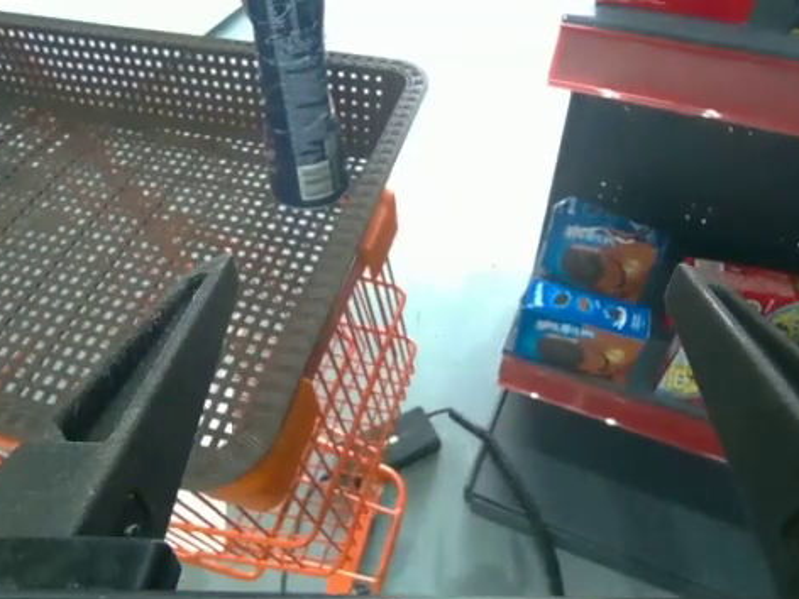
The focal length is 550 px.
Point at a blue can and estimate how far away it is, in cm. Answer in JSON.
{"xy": [308, 171], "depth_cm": 40.1}
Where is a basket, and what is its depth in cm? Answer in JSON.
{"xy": [66, 180], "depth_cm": 46.5}
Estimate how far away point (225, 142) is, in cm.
49.6
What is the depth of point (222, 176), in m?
0.465
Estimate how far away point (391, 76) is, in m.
0.433
